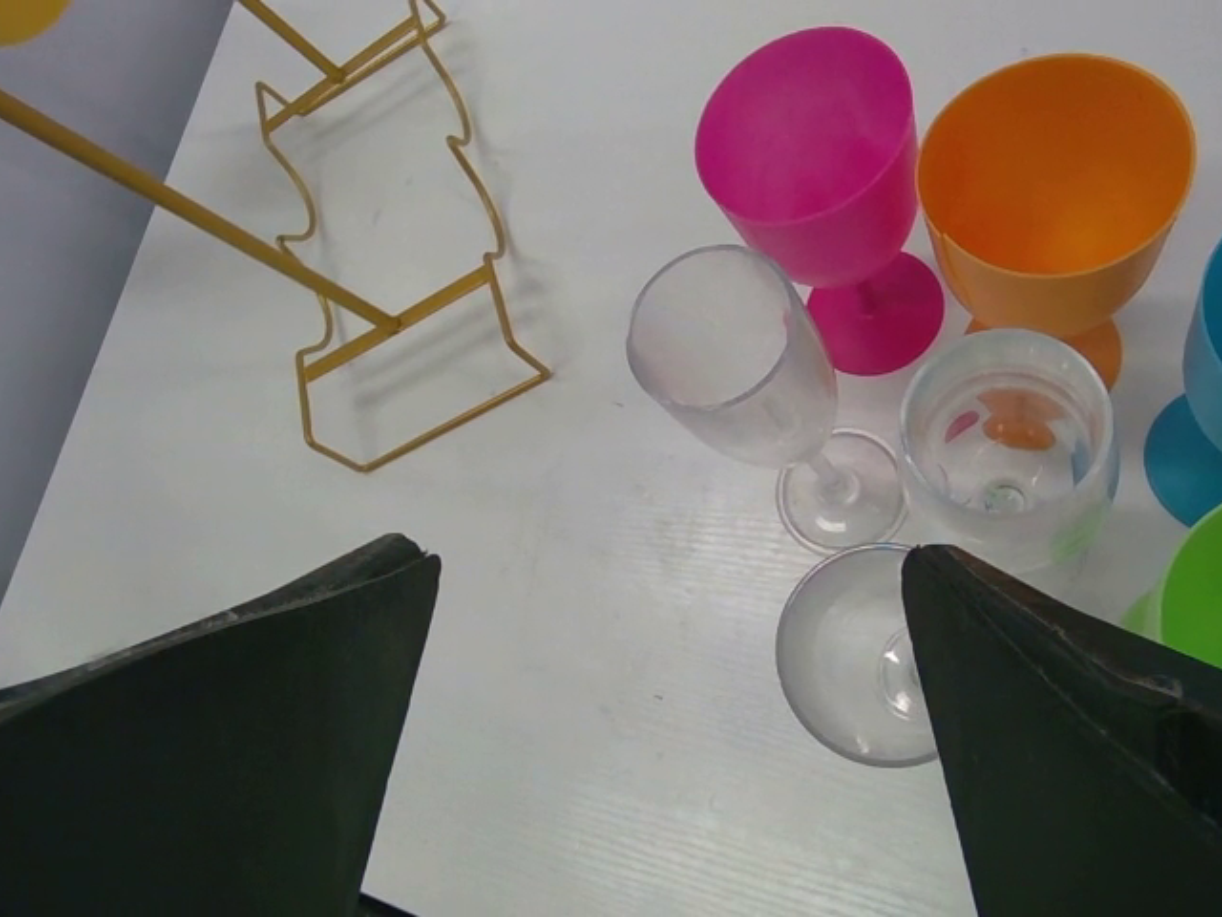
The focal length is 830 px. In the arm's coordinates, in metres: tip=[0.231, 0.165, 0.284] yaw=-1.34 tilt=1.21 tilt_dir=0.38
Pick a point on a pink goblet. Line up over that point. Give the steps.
Pink goblet: pixel (806, 128)
Going straight down, the gripper lands at: (890, 658)
Gap right in the image ≈ -0.002 m
Gap up in the image ≈ 0.211 m
Image right, in the arm's axes = (cos(yaw), sin(yaw)) = (cos(-1.34), sin(-1.34)) = (0.229, -0.973)
Image up, in the arm's axes = (-sin(yaw), cos(yaw)) = (0.973, 0.229)
Move = gap right * image right + gap up * image up = -0.002 * (0.229, -0.973) + 0.211 * (0.973, 0.229) = (0.205, 0.050) m
Goal = tip + move = (0.231, 0.165) + (0.205, 0.050) = (0.436, 0.215) m
Distance to move = sqrt(0.205^2 + 0.050^2) = 0.211 m
Lined up already (within 0.02 m)? 0.211 >= 0.02, so no
